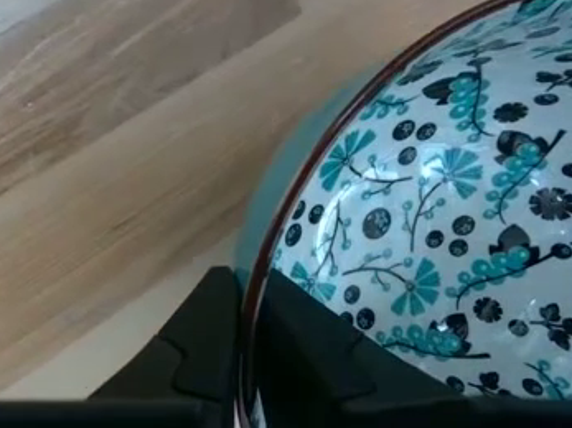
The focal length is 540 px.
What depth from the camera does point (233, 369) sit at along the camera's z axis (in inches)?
3.00

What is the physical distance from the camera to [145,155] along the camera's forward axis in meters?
0.150

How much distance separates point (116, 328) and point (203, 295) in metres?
0.077

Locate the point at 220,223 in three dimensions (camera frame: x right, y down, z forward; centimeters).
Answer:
(-2.1, 0.3, 16.6)

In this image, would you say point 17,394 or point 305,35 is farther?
point 305,35

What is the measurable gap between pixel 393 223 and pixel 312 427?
95 millimetres

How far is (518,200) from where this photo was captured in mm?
160

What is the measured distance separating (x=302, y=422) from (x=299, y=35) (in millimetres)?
127

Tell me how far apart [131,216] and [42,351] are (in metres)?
0.046

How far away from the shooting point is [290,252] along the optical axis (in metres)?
0.141

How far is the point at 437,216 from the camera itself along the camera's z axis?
160 mm

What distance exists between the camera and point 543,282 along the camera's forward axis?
0.526 ft

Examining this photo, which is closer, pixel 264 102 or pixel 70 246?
pixel 70 246

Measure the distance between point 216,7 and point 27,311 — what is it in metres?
0.103

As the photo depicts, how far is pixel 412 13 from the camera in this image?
189 mm

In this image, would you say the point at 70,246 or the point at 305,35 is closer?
the point at 70,246

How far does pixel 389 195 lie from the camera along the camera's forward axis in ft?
0.507

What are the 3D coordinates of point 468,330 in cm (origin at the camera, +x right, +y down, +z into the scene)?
(5.0, 3.3, 16.1)

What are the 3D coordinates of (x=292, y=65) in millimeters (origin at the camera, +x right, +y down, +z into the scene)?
(1, -47, 169)

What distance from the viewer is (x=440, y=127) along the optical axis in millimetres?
151

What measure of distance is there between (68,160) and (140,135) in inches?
0.85
